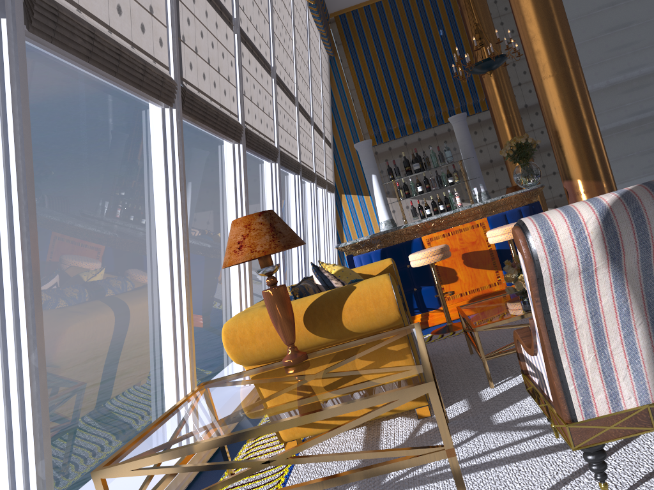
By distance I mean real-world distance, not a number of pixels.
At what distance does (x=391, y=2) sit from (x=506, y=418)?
435 inches

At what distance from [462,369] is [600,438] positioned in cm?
210

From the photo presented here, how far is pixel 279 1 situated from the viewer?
276 inches

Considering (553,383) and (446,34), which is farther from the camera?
(446,34)

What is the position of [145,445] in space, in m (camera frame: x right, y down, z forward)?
(-1.79, 1.79, 5.22)

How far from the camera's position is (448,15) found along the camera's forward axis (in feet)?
39.0

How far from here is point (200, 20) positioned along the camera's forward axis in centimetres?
403

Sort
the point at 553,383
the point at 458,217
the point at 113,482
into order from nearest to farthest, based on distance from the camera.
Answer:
the point at 553,383 → the point at 113,482 → the point at 458,217

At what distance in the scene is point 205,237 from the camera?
74.0 feet

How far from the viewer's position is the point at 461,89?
39.2 feet

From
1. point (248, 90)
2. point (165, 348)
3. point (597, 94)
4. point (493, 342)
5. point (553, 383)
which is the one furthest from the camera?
point (597, 94)

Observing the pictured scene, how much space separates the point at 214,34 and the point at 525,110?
918cm

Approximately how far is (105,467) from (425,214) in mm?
5561

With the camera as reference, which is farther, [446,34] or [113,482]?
[446,34]

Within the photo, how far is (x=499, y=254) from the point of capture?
18.9ft

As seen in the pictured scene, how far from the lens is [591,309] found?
5.64 ft

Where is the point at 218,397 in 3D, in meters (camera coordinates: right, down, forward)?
(-0.68, 0.83, 3.18)

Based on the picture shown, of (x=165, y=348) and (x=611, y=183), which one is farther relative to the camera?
(x=611, y=183)

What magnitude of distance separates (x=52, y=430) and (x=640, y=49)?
1982 centimetres

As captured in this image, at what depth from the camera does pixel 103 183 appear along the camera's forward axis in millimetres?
20959

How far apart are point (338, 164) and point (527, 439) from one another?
405 inches

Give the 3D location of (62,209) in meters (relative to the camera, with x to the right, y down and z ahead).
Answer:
(-9.77, -1.47, 20.04)

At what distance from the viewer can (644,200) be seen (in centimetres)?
164
